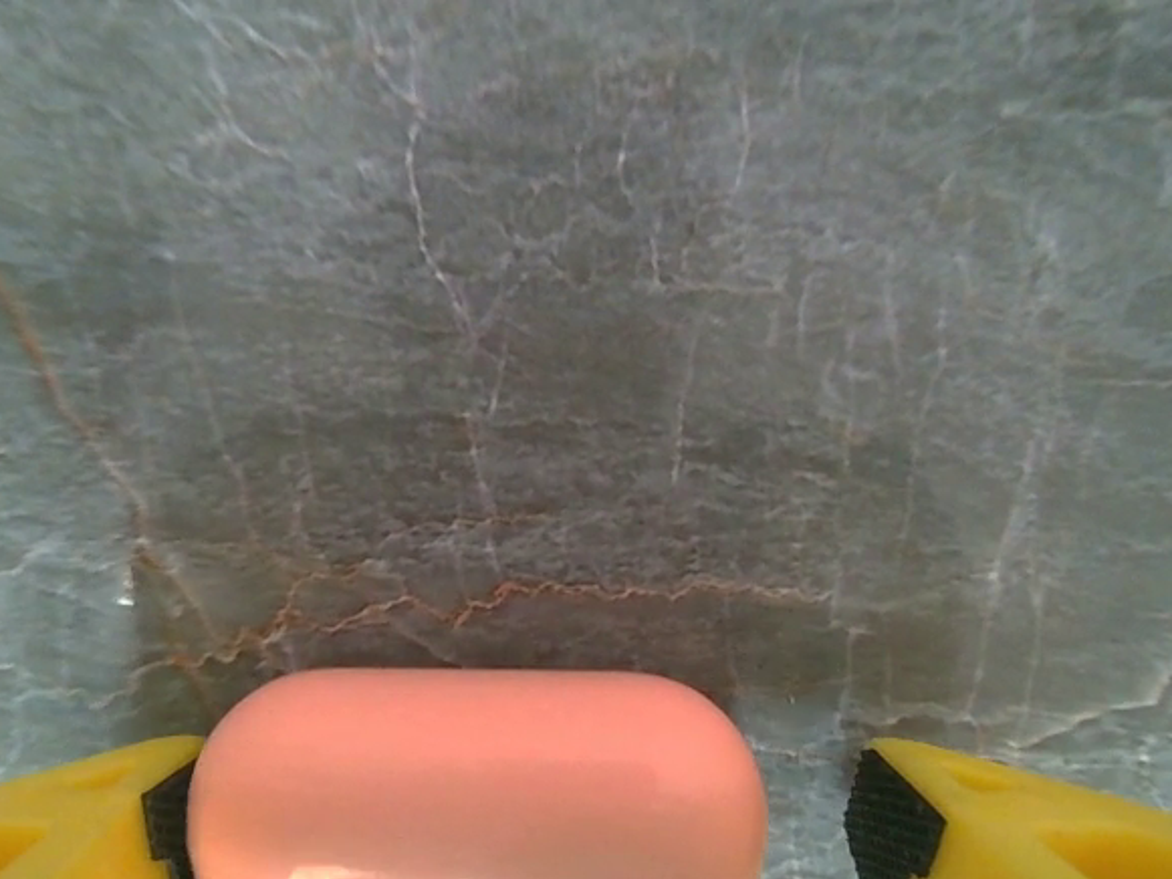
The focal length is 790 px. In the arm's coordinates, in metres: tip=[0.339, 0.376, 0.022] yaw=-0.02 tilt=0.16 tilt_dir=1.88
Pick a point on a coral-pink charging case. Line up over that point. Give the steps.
Coral-pink charging case: pixel (398, 817)
Where the gripper would land: (537, 773)
Error right in the image ≈ -0.012 m
Error up in the image ≈ 0.010 m, after correcting for the viewing angle (in raw pixels, the point is below the landing spot)
Image right, in the arm's axes = (cos(yaw), sin(yaw)) = (cos(-0.02), sin(-0.02)) = (1.000, -0.020)
Image up, in the arm's axes = (-sin(yaw), cos(yaw)) = (0.020, 1.000)
Move = error right × image right + error up × image up = -0.012 × (1.000, -0.020) + 0.010 × (0.020, 1.000) = (-0.012, 0.010) m
Target = tip + move = (0.339, 0.376) + (-0.012, 0.010) = (0.327, 0.386) m
Distance to move = √((-0.012)² + 0.010²) = 0.016 m
Lined up before moving (within 0.02 m)? 0.016 < 0.02, so yes
